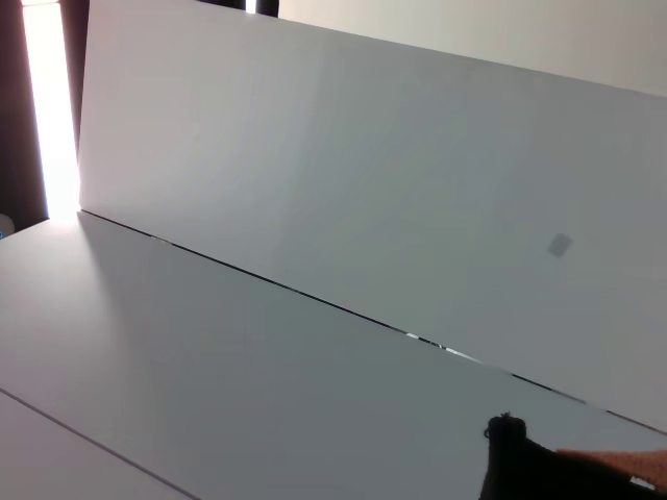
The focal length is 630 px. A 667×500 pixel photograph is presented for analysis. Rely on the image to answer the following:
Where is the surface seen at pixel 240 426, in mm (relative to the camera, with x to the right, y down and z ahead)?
(-97, 195, 715)

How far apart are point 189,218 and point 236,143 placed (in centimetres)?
16.1

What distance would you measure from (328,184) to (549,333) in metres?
0.358

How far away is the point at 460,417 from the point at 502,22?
133.6 centimetres

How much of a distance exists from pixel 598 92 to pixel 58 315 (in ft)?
2.384

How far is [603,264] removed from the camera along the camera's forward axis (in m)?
0.777

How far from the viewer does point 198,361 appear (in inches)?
31.64

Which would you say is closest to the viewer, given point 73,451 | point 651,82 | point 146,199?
point 73,451

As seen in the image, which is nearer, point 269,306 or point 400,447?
point 400,447

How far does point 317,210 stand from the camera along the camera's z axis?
922 millimetres

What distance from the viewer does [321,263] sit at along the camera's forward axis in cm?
94.6

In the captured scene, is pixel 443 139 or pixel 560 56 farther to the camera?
pixel 560 56

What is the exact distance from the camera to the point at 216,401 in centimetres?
74.5

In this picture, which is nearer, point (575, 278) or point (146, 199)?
point (575, 278)

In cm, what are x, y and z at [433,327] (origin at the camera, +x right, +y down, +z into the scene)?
(15.0, 10.5, 89.6)

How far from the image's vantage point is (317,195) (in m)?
0.915

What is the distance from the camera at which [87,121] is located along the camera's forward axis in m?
1.052

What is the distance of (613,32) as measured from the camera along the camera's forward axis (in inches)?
64.73

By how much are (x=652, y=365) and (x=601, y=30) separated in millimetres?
1167

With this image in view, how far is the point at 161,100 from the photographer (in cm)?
97.6

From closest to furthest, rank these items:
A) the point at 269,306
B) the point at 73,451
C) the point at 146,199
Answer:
the point at 73,451 < the point at 269,306 < the point at 146,199

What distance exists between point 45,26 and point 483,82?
6.389 ft

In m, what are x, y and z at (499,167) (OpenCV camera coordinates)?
(0.216, -0.108, 0.796)
